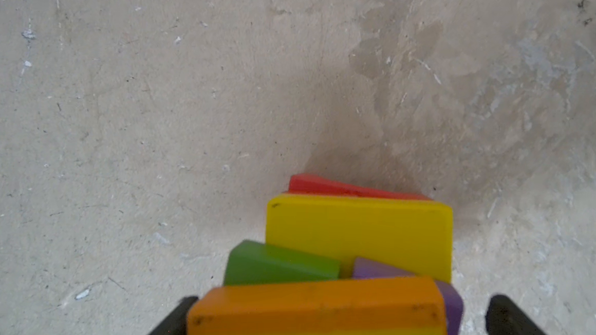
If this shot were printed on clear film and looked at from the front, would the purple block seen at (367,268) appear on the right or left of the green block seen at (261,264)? Right
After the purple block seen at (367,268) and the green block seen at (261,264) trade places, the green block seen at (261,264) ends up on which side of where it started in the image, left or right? Right
